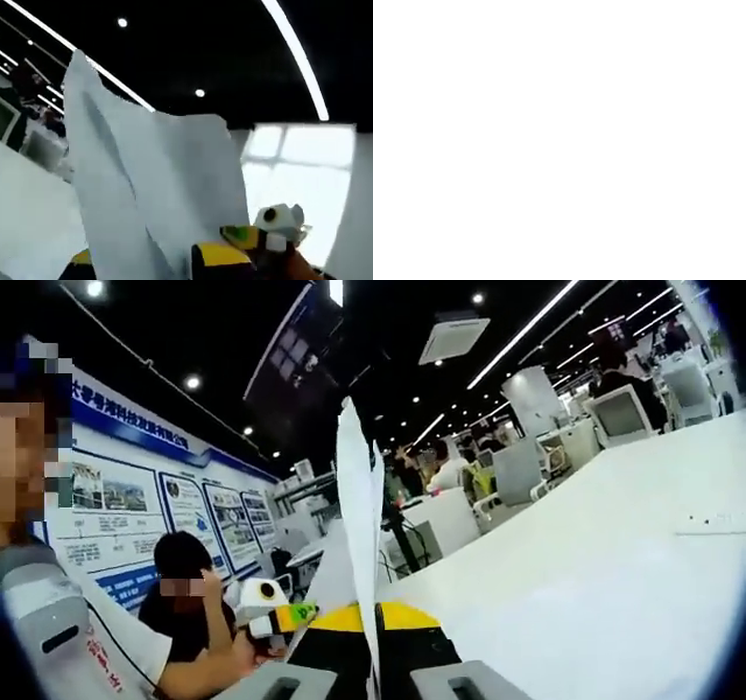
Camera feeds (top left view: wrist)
<question>Tell me the distance between the camera and pixel (271, 171). Reply in plain English.</question>
<answer>Somewhere near 2.93 metres.</answer>
<question>How far is it from pixel (322, 169) over to pixel (260, 169)? Reply in plain English.</question>
<answer>It comes to 0.93 metres.</answer>
<question>what's the real distance pixel (62, 258) to pixel (55, 203)
Reply in plain English.</question>
<answer>It comes to 0.29 metres.</answer>
<question>Depth check: which is nearer the camera, pixel (55, 203) or pixel (321, 166)? Reply in plain English.</question>
<answer>The closer one is pixel (55, 203).</answer>
<question>Camera-wise, pixel (77, 241) or pixel (260, 169), which is closer? Reply in plain English.</question>
<answer>Pixel (77, 241) is closest.</answer>
<question>What's the range from the camera to pixel (62, 258)? Reply in plain English.</question>
<answer>It's 0.22 metres away.</answer>
<question>Judge whether pixel (322, 169) lies more than 5 metres away from the camera.</question>
<answer>nope</answer>
